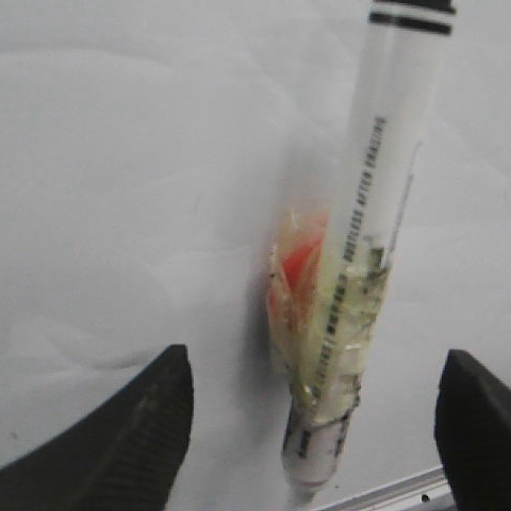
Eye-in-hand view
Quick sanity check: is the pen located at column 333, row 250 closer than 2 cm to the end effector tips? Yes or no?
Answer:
No
